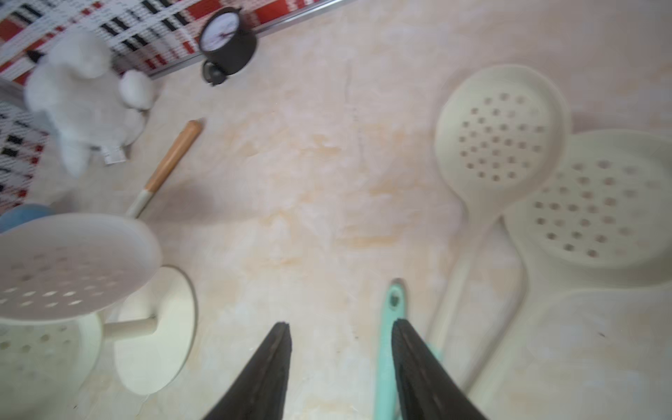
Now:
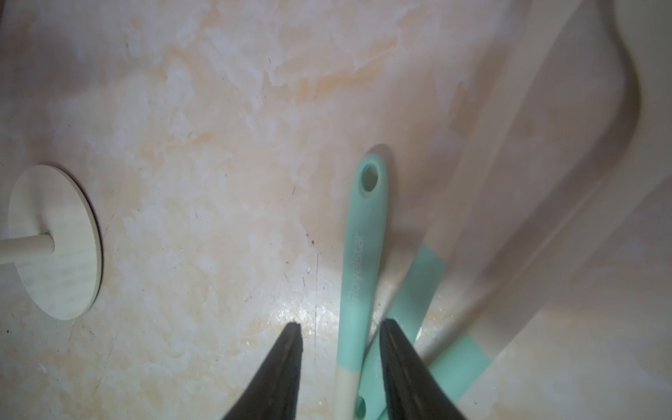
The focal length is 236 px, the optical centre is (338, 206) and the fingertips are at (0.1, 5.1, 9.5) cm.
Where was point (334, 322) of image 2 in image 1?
[371, 400]
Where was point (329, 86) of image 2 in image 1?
[370, 242]
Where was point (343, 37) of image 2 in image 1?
[378, 218]
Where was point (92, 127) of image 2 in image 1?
[212, 246]
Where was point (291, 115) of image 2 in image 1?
[347, 255]
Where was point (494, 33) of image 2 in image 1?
[456, 229]
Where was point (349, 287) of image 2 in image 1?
[382, 370]
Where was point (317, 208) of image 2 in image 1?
[360, 314]
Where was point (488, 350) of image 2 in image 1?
out of view
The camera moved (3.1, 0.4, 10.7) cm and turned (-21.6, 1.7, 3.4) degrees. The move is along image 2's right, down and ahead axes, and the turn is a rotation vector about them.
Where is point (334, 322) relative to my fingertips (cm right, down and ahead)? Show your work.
Match in image 1: (371, 400)
Lens distortion: small, but non-square pixels can throw off triangulation
Depth by eye ≈ 14.7 cm
Right of the camera ≈ -0.2 cm
Down from the camera ≈ 6.7 cm
From the fingertips = (right, down, depth) - fingertips = (-0.2, 6.7, 14.7) - (0.1, 5.1, 9.5) = (-0.3, 1.6, 5.2) cm
Is that point where the fingertips would close? no
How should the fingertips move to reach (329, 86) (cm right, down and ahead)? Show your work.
Match in image 1: (370, 242)
Lens distortion: small, but non-square pixels can throw off triangulation
Depth by eye ≈ 13.5 cm
Right of the camera ≈ -0.5 cm
Down from the camera ≈ -6.4 cm
From the fingertips = (right, down, depth) - fingertips = (-0.5, -6.4, 13.5) - (0.1, 5.1, 9.5) = (-0.6, -11.5, 4.0) cm
Is that point where the fingertips would close? no
